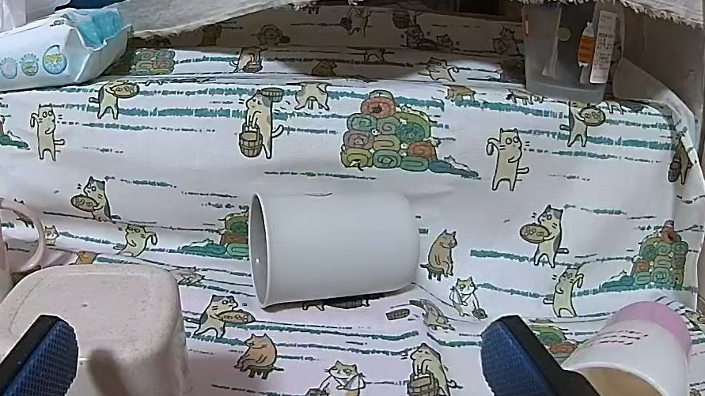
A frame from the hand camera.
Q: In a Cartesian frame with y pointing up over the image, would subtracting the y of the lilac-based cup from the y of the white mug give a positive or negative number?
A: Positive
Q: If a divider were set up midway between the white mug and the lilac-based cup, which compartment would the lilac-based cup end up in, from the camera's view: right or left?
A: Right
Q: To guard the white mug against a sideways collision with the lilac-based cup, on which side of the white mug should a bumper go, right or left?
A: Right
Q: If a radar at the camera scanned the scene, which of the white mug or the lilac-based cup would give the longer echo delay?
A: The white mug
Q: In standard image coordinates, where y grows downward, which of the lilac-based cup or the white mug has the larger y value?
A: The lilac-based cup
